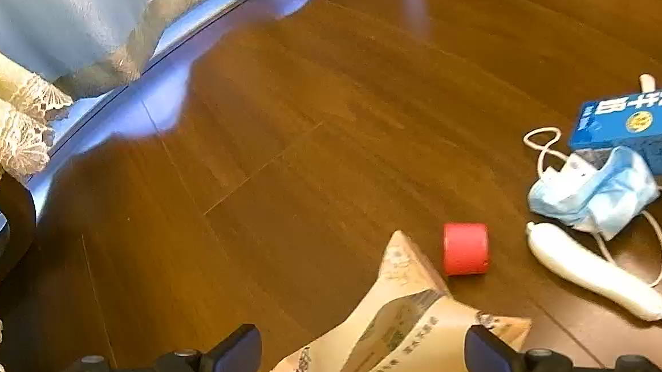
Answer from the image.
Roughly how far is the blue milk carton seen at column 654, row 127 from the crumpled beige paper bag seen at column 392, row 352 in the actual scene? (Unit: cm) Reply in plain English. Straight-line distance, the blue milk carton seen at column 654, row 127 to the crumpled beige paper bag seen at column 392, row 352: 20.5 cm.
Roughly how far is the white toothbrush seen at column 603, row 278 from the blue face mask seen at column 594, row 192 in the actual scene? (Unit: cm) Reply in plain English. Straight-line distance, the white toothbrush seen at column 603, row 278 to the blue face mask seen at column 594, row 192: 5.5 cm.
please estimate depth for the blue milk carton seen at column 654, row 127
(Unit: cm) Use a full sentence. Measured from the camera, the blue milk carton seen at column 654, row 127 is 21.0 cm away.
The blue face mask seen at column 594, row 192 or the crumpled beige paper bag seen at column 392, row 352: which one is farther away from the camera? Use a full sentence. Comparing the blue face mask seen at column 594, row 192 with the crumpled beige paper bag seen at column 392, row 352, the object at greater depth is the blue face mask.
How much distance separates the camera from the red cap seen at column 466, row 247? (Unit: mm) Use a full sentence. Seen from the camera, the red cap seen at column 466, row 247 lies at a depth of 260 mm.
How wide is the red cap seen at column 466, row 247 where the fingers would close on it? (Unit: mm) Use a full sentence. Edge to edge, the red cap seen at column 466, row 247 spans 30 mm.
